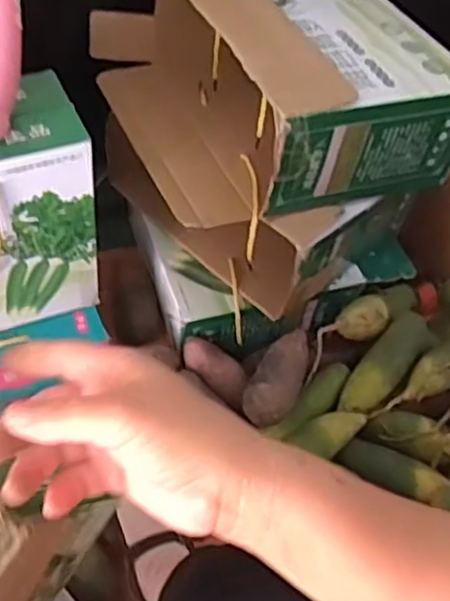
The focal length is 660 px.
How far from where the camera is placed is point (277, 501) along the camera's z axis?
0.932 ft

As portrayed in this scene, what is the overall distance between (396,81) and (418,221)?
37.6 cm

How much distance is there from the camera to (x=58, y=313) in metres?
0.88

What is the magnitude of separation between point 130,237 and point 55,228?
40.2 centimetres

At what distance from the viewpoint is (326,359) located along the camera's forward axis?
0.96 metres

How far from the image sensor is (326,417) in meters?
0.93

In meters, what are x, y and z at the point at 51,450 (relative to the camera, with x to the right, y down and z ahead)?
(-0.085, 0.074, 0.315)

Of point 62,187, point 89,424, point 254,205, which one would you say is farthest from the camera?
point 254,205

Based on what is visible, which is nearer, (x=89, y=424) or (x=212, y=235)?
(x=89, y=424)

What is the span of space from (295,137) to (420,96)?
16.0 centimetres

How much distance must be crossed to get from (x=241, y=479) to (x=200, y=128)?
726 mm

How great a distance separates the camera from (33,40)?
123.0 cm

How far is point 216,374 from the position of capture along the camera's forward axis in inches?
36.80

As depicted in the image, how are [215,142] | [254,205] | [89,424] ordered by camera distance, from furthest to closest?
[215,142], [254,205], [89,424]

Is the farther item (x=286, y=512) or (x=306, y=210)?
(x=306, y=210)

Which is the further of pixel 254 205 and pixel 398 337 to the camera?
pixel 398 337

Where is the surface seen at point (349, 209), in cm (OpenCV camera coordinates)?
(15.1, -11.2, 85.9)

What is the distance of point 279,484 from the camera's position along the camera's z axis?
0.29m

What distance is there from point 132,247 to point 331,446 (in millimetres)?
492

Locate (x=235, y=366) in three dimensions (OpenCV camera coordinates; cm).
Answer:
(1.3, 9.5, 94.9)

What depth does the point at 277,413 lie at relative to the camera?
2.897 feet

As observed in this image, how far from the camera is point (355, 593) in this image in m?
0.30

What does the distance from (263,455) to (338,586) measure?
73 millimetres
